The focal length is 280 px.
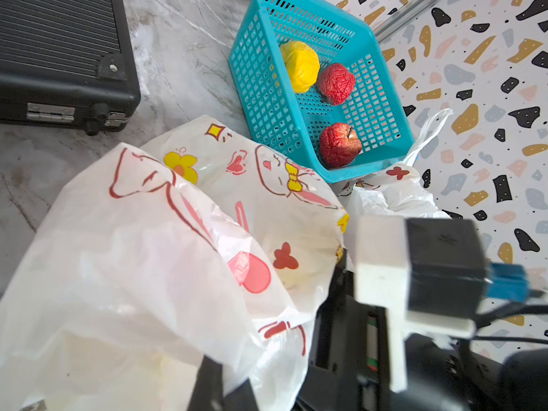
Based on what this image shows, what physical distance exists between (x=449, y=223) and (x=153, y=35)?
13.85 inches

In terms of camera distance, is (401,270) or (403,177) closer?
(401,270)

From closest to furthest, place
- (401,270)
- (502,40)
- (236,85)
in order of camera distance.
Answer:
(401,270) → (236,85) → (502,40)

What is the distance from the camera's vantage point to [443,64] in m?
0.705

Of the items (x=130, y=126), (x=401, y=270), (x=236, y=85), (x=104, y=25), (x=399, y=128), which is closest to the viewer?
(x=401, y=270)

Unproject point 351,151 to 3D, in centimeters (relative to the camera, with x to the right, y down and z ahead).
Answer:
(12.3, -8.5, 48.6)

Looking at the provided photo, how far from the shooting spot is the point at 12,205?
182mm

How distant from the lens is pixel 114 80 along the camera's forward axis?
8.06 inches

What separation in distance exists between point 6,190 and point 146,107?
0.153 metres

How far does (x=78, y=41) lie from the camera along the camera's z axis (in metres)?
0.191

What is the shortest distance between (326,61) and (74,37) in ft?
1.562

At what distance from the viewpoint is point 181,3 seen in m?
0.361

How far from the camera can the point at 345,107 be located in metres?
0.601

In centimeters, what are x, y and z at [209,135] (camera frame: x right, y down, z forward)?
(-5.9, -5.9, 23.9)

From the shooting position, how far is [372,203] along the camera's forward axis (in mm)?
381

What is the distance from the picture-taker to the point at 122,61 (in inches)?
8.34

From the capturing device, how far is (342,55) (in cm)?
57.4

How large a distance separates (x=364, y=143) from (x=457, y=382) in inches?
18.34

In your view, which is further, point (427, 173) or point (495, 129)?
point (427, 173)

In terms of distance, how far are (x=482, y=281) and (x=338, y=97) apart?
1.548ft

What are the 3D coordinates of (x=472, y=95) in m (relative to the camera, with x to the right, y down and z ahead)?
(0.421, -0.227, 0.682)

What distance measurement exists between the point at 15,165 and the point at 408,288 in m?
0.278

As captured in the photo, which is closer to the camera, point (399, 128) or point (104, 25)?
point (104, 25)
